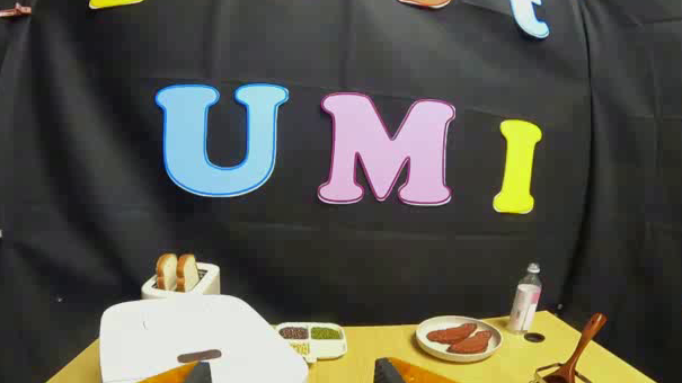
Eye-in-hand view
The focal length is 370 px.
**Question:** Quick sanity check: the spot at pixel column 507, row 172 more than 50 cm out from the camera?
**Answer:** yes

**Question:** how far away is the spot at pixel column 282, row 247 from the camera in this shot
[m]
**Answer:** approx. 0.857 m

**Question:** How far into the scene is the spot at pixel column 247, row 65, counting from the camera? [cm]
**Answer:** approx. 82.7 cm

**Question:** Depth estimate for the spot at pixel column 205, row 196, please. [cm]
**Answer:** approx. 82.1 cm

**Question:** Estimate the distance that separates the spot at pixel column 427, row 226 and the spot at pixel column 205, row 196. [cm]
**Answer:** approx. 56.0 cm

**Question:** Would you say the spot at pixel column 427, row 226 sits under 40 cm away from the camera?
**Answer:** no

